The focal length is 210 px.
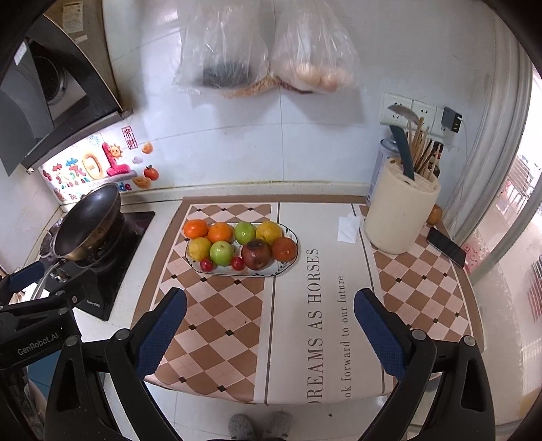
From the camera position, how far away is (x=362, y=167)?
1.860ft

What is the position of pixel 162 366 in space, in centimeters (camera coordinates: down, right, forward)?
(28.4, -22.4, 32.8)

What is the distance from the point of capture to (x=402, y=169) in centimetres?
38.9

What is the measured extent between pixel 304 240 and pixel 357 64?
17.19 inches

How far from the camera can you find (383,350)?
0.074 m

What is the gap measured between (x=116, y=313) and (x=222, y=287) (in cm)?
31.1

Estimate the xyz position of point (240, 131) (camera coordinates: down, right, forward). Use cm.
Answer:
(-26.4, -7.9, 51.4)

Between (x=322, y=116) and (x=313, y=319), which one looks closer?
(x=313, y=319)

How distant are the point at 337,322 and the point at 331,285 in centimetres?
8.6

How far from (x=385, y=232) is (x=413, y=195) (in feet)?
0.417

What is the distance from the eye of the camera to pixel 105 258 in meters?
0.480

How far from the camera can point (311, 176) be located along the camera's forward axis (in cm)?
61.0

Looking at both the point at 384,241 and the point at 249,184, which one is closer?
the point at 384,241

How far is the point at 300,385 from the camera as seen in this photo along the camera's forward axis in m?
0.304

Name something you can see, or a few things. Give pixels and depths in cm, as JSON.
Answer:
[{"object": "bruised pomegranate", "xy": [255, 254], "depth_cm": 43.3}, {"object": "dark phone", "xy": [446, 246], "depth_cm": 45.9}]

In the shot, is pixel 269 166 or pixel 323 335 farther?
pixel 269 166

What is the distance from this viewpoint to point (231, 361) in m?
0.344

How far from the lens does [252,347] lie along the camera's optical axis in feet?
1.192
